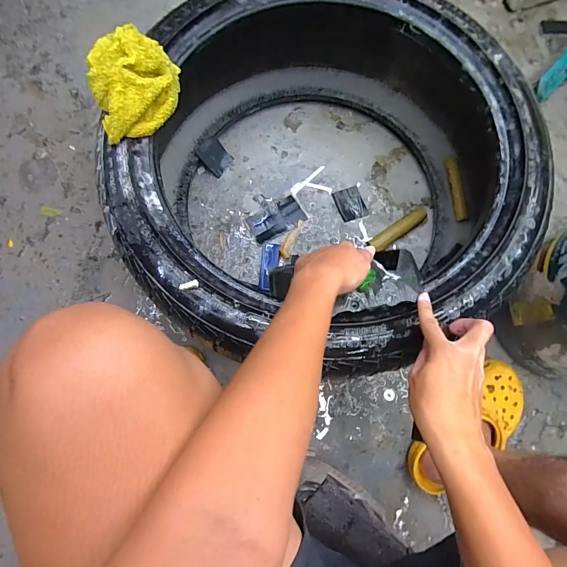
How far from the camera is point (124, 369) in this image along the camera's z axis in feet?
0.653

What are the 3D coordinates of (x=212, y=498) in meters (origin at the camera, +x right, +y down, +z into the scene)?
(-0.037, 0.111, 0.180)

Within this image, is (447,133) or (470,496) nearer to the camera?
(470,496)

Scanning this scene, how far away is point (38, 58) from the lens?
32.58 inches

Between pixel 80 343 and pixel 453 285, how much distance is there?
42.2 centimetres

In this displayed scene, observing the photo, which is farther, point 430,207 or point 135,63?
point 430,207

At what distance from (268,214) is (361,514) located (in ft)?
1.792

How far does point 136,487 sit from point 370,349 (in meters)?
0.305

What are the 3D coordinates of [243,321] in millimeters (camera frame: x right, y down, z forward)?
(-49, 47, 430)

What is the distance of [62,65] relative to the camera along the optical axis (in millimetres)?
830

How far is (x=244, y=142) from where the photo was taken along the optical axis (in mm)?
788

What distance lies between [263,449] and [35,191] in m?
0.797

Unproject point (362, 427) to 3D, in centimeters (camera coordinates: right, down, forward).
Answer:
(14.4, 26.3, 64.0)

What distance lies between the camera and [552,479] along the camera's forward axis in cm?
39.2

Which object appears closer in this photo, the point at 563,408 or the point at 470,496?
the point at 470,496

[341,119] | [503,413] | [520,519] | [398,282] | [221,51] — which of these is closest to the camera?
[520,519]

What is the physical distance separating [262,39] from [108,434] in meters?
0.819

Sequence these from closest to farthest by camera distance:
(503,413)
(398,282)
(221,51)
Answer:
(398,282) < (503,413) < (221,51)

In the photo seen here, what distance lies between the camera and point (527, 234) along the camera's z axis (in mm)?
473

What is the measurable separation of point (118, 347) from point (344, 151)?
2.325 ft

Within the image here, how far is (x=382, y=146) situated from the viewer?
2.590 feet

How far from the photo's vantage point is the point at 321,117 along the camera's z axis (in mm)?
802

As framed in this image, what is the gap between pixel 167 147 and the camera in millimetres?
736
